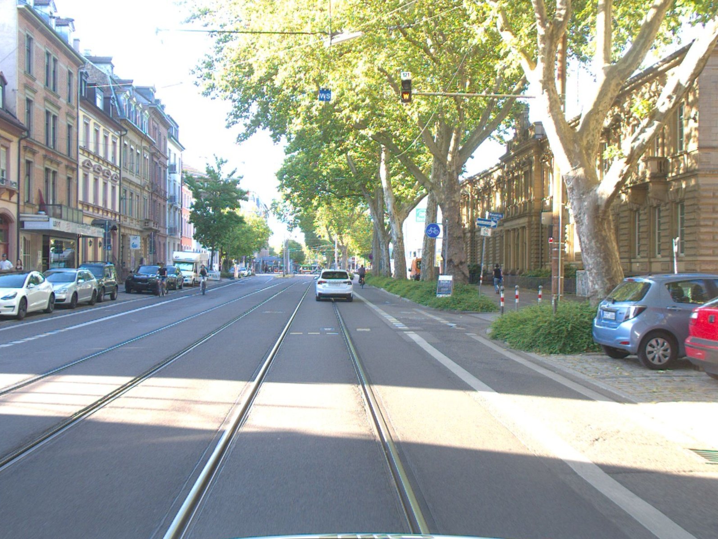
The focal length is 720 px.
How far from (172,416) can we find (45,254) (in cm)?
4433

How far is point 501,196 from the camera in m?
65.2

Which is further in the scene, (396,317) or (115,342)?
(396,317)

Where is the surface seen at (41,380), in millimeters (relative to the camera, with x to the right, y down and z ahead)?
(-4252, 1413, 9604)

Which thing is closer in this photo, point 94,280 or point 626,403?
point 626,403

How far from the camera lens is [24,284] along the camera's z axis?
74.6 ft

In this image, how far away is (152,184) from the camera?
71138 millimetres

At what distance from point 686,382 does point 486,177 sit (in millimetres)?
60885

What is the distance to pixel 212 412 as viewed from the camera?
760 cm

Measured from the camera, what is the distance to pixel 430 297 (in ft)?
100

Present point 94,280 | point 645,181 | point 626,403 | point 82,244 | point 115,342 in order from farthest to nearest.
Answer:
point 82,244, point 645,181, point 94,280, point 115,342, point 626,403

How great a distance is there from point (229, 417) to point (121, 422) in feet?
3.50

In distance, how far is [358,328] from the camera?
59.7 ft

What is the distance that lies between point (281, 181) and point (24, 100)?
37.5 meters

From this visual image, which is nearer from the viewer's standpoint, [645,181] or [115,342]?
[115,342]

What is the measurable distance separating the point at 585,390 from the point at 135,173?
59942 mm

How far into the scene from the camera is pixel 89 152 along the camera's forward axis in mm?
50475

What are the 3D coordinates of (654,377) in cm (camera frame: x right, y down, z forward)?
(438, 153, 1088)

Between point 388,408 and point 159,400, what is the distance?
8.64 ft

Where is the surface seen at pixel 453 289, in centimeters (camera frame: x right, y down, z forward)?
(404, 84, 3104)

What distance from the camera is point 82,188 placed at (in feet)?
163

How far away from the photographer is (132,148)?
63593 mm

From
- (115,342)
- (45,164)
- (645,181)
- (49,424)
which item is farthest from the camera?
(45,164)
